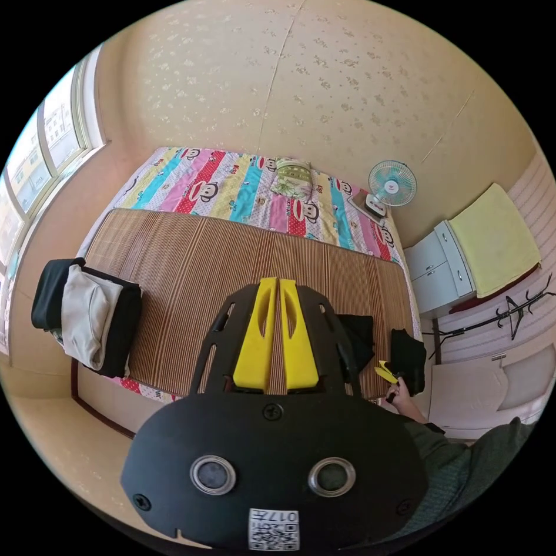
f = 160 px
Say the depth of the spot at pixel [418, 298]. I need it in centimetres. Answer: about 186.2 centimetres
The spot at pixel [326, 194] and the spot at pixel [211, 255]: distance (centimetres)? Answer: about 112.5 centimetres
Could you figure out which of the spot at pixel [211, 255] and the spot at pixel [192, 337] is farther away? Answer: the spot at pixel [211, 255]
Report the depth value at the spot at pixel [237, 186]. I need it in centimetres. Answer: about 112.8 centimetres
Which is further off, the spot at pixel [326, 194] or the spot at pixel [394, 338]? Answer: the spot at pixel [326, 194]
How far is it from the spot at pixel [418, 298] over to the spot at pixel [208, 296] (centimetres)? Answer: about 262.0 centimetres
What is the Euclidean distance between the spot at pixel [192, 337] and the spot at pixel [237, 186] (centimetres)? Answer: about 106.7 centimetres
